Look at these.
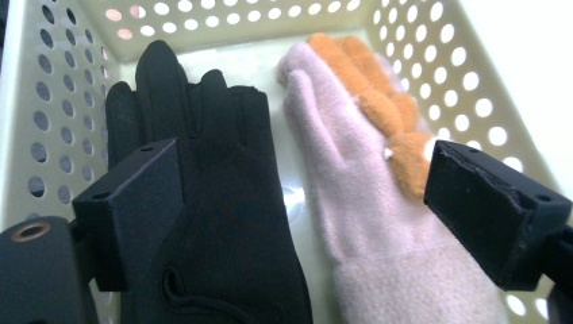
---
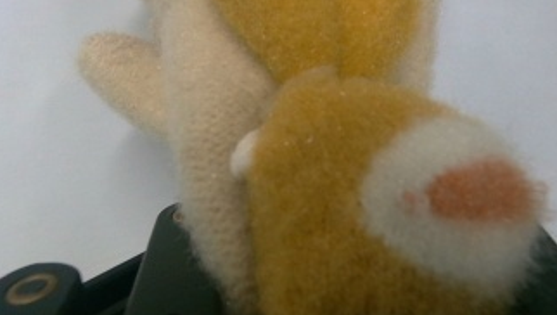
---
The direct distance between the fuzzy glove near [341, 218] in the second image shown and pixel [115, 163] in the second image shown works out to 9.3 cm.
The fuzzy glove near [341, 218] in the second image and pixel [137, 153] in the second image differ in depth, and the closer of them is the fuzzy glove near [341, 218] in the second image.
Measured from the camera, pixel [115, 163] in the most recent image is 12.6 cm away.
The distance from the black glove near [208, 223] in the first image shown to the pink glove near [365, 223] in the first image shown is 8.4 cm.
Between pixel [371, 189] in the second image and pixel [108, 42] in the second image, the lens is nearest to pixel [371, 189] in the second image.
